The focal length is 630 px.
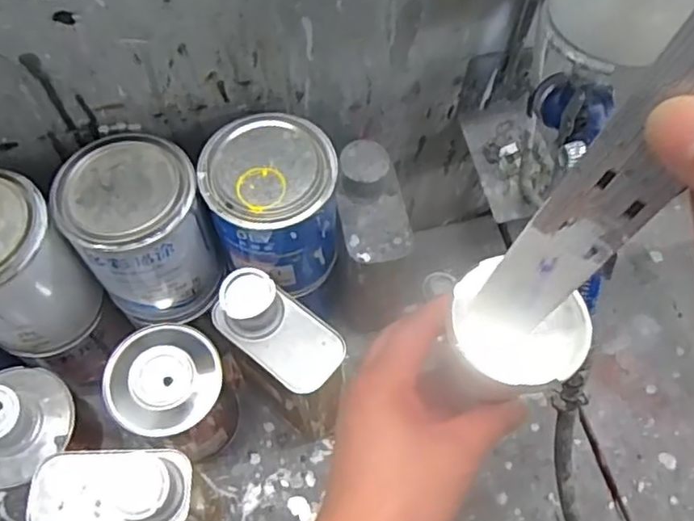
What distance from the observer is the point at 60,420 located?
1.726 feet

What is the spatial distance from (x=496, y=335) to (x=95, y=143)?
1.226 ft

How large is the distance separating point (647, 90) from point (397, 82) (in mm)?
381

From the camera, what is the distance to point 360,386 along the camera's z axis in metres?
0.32

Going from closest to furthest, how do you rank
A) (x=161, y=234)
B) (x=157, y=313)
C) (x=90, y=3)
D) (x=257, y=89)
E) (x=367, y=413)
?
(x=367, y=413)
(x=90, y=3)
(x=161, y=234)
(x=257, y=89)
(x=157, y=313)

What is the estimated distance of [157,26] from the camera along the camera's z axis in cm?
44.1

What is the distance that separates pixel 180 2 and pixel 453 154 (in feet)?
1.14

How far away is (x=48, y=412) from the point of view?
1.720 feet

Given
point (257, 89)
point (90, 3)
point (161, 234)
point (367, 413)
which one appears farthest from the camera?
point (257, 89)

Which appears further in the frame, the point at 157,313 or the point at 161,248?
the point at 157,313

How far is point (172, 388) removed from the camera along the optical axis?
1.768 feet

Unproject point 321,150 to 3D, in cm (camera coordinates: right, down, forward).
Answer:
(-2.0, -8.7, 50.3)

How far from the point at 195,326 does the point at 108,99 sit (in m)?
0.22

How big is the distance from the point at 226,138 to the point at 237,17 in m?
0.10

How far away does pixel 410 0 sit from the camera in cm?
47.6

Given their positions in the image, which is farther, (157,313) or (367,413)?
(157,313)

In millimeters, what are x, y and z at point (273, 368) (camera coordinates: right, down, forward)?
(-60, 89, 512)

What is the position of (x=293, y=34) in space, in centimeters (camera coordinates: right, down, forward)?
(-4.0, -17.0, 48.0)

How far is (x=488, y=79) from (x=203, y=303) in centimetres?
33.4

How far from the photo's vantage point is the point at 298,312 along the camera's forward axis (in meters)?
0.54

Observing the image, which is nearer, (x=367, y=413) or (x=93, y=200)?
(x=367, y=413)

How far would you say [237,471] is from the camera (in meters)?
0.65

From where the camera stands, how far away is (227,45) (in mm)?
471
